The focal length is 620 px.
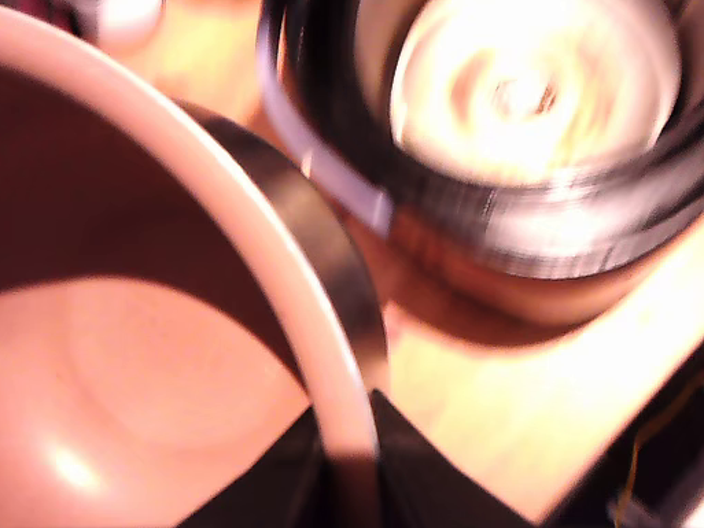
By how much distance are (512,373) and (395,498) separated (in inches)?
13.77

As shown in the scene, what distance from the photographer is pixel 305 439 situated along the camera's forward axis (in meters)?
0.11

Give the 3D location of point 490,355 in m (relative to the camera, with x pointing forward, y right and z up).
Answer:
(0.428, 0.094, -0.063)

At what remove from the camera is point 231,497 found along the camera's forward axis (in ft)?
0.29

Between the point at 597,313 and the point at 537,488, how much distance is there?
121mm

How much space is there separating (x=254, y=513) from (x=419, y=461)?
2.8cm

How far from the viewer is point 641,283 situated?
0.42 meters

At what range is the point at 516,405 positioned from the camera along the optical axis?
419 mm

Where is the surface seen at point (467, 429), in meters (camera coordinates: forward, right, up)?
(0.421, 0.077, -0.112)

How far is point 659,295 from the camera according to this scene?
0.42m

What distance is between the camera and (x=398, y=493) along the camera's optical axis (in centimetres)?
8.9

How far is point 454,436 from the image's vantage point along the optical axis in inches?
16.62

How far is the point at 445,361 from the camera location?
432mm

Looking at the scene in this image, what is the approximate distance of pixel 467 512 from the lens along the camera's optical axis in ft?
0.27

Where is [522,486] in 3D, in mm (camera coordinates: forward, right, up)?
(409, 110, -144)

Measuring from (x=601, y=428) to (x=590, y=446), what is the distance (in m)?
0.01
